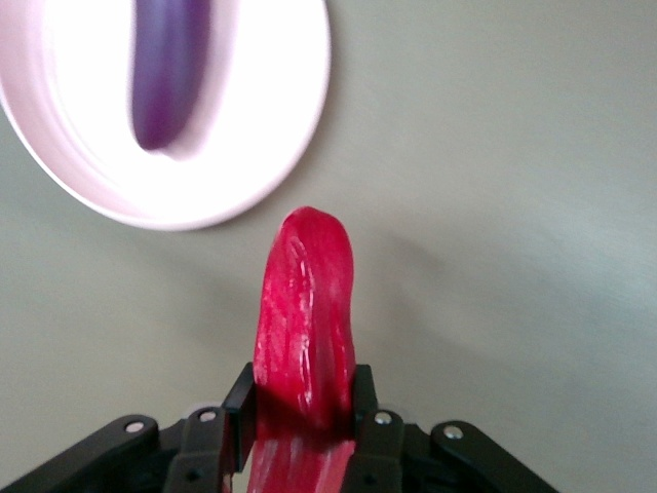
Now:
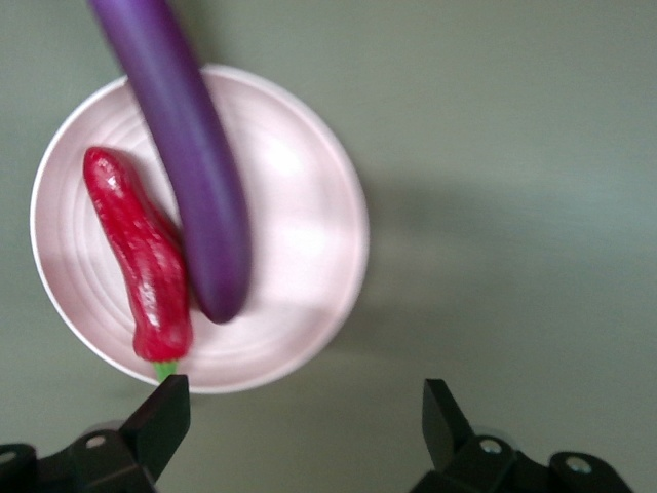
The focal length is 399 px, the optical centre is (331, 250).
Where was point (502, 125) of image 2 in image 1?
[522, 46]
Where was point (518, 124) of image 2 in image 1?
[541, 51]
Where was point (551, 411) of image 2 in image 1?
[467, 390]
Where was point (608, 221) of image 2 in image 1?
[605, 200]
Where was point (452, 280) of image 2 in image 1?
[408, 204]
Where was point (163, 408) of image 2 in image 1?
on the gripper
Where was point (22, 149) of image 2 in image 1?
out of view
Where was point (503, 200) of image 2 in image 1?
[494, 134]
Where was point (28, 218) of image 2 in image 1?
out of view
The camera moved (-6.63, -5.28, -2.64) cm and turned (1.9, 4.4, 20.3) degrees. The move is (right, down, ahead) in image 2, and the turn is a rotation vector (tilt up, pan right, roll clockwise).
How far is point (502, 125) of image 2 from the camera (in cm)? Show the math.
Same point in image 1: (522, 46)
Lens distortion: small
Without the rotation = (522, 46) rotated by (-1.9, -4.4, -20.3) degrees = (408, 21)
Parallax in y = 21 − 125 = -104 px
Pixels from centre = 21 − 250 = -229 px
Depth = (focal length × move down − pixels from centre × move ahead) ÷ parallax = (399 × (-5.28) − (-229) × (-2.64)) ÷ (-104) = (-2106.72 − 604.56) ÷ (-104) = -2711.28 ÷ (-104) = 26.1 cm
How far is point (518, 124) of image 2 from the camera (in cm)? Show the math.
Same point in image 1: (541, 51)
Lens distortion: small
Without the rotation = (541, 51) rotated by (-1.9, -4.4, -20.3) degrees = (426, 20)
Parallax in y = 20 − 124 = -104 px
Pixels from centre = 20 − 250 = -230 px
Depth = (focal length × move down − pixels from centre × move ahead) ÷ parallax = (399 × (-5.28) − (-230) × (-2.64)) ÷ (-104) = (-2106.72 − 607.2) ÷ (-104) = -2713.92 ÷ (-104) = 26.1 cm
